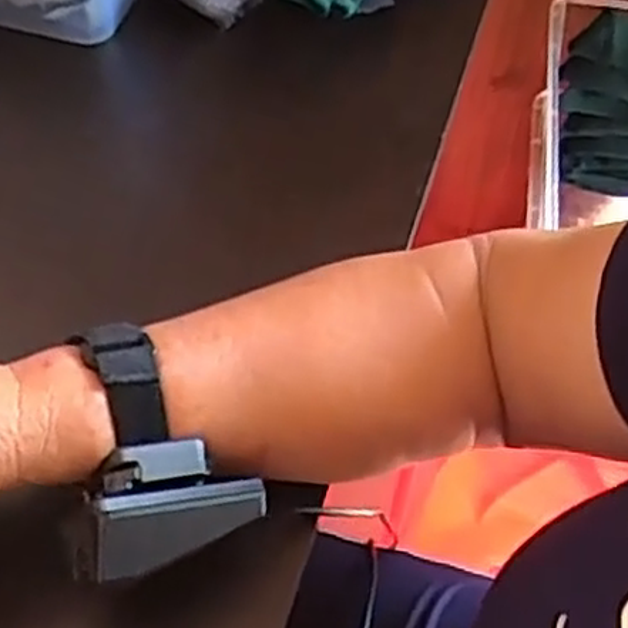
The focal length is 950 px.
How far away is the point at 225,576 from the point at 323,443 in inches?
2.72

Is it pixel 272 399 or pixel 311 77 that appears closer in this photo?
pixel 272 399

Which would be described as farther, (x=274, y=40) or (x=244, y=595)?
(x=274, y=40)

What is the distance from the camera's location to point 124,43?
59.6cm

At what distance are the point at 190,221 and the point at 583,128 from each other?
15.28 inches

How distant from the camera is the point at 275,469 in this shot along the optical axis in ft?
1.281

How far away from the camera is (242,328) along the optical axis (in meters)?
0.375

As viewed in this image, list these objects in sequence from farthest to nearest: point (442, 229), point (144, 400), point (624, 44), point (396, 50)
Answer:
point (442, 229) → point (624, 44) → point (396, 50) → point (144, 400)

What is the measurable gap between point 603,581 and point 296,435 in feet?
0.479

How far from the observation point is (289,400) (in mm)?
370

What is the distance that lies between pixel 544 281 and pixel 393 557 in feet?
1.085

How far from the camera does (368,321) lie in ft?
1.246

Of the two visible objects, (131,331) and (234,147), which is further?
(234,147)

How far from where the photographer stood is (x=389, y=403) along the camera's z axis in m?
0.379

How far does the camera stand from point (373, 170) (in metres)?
0.540

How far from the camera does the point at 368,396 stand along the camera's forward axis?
37.6 cm

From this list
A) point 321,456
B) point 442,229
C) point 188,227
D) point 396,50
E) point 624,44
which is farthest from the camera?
point 442,229

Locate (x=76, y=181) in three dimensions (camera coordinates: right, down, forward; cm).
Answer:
(-13.7, -7.7, 54.4)

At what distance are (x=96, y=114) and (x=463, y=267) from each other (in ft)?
0.867

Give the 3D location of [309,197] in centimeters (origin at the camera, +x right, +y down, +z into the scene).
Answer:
(-0.2, -6.7, 53.7)

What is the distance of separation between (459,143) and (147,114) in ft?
1.802

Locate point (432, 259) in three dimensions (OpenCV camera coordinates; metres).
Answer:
(0.050, -0.024, 0.405)

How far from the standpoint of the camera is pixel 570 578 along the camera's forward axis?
27.3 centimetres
